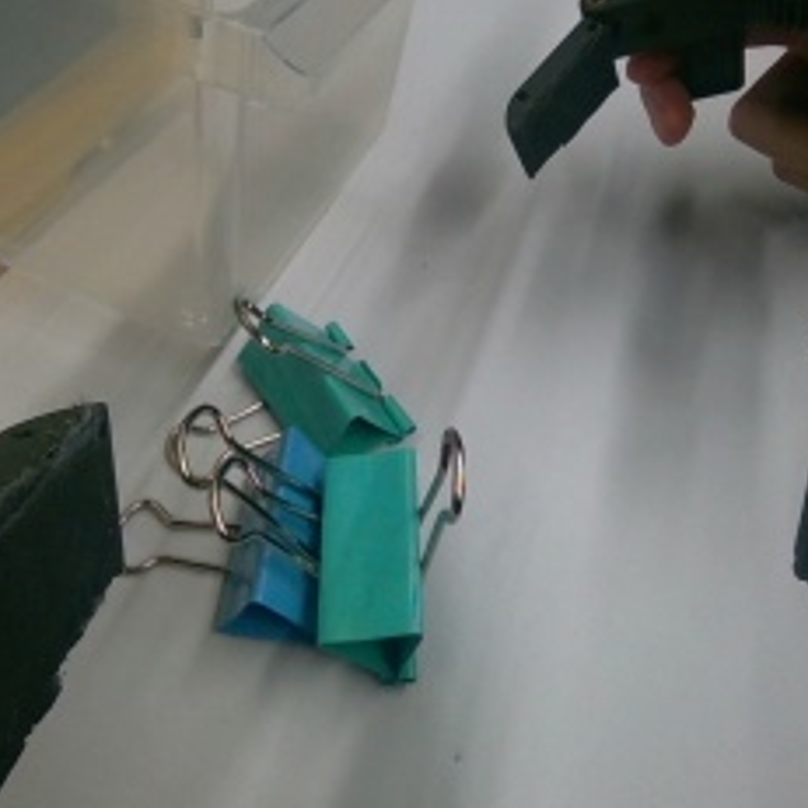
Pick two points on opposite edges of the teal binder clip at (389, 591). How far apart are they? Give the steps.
Real size ≈ 4.7 cm
Endpoints: (385, 680), (396, 449)
Size in pixels = √((396 - 385)² + (680 - 449)²) = 231 px
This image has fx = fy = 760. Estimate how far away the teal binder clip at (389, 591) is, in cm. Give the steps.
Depth = focal length · real size / size in pixels = 760 · 4.7 / 231 = 15.5 cm
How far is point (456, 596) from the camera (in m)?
0.173
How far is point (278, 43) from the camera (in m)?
0.117
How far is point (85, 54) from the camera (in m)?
0.130
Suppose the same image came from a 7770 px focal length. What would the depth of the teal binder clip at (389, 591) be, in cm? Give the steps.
Depth = focal length · real size / size in pixels = 7770 · 4.7 / 231 = 158.1 cm
